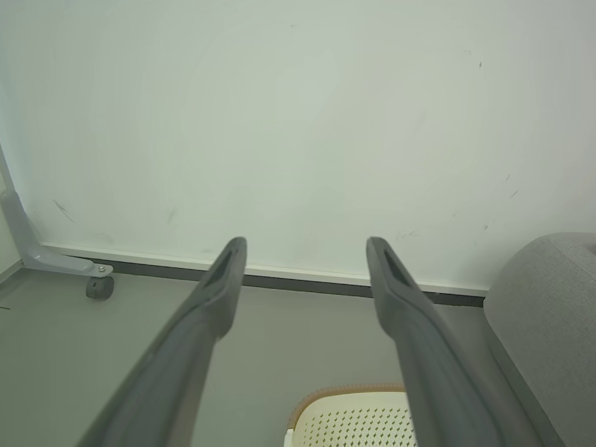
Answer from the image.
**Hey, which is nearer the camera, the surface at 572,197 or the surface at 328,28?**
the surface at 328,28

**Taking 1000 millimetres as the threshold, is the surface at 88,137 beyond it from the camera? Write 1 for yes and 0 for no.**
0

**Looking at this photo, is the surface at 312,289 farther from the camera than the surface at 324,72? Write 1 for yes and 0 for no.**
1

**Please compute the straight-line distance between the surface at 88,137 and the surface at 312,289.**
633 millimetres

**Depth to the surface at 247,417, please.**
531 millimetres

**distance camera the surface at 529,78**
568 millimetres

